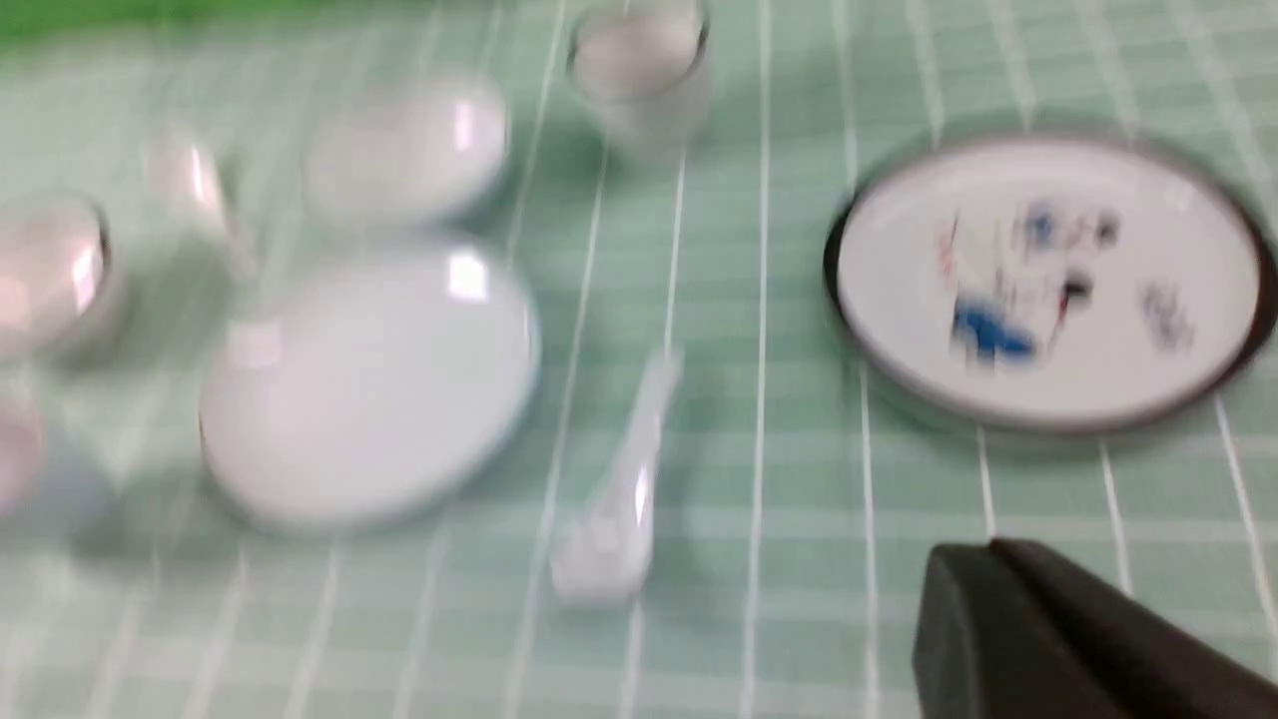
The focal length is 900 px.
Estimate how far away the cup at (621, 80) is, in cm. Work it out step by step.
Real size ≈ 7.5 cm
Edges: (570, 80), (710, 80)
Size in the image = 710 - 570 = 140 px
Depth = focal length · real size / size in the image = 900 · 7.5 / 140 = 48.2 cm
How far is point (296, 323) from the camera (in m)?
0.50
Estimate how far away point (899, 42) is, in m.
0.55
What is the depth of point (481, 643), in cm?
38.9
